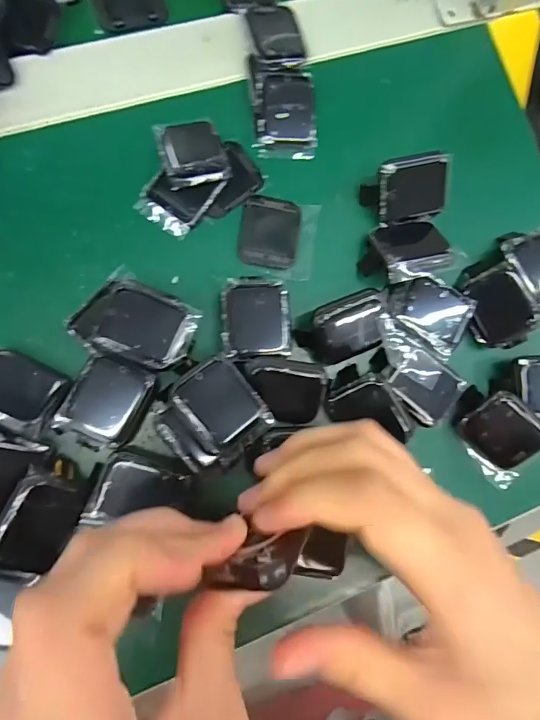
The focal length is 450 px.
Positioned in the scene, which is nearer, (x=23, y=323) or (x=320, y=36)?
(x=23, y=323)

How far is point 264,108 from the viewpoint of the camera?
25.7 centimetres

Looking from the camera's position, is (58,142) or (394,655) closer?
(394,655)

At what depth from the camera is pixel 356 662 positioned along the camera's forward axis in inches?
5.91

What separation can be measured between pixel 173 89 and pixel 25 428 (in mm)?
202

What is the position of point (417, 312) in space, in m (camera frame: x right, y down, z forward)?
(0.083, -0.027, 0.254)

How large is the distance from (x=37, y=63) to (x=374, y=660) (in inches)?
12.63

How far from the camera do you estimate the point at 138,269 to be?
0.247m

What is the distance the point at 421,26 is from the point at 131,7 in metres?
0.177

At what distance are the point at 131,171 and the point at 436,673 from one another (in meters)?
0.266

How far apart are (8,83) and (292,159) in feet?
0.516

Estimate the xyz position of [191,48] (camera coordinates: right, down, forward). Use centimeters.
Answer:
(-4.5, -17.9, 26.0)

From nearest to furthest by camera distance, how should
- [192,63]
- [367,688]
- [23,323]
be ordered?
[367,688]
[23,323]
[192,63]

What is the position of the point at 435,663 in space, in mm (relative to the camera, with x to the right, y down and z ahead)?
(54, 100, 149)

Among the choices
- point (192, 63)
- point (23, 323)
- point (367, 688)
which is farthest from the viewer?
point (192, 63)

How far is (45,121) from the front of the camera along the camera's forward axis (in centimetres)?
24.5

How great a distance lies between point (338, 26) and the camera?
0.275 m

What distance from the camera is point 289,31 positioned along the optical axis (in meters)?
0.265

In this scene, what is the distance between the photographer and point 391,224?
0.266m

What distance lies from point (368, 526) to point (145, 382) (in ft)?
0.438

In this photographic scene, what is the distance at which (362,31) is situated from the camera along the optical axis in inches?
10.96

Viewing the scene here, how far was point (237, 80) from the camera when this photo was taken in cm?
26.5
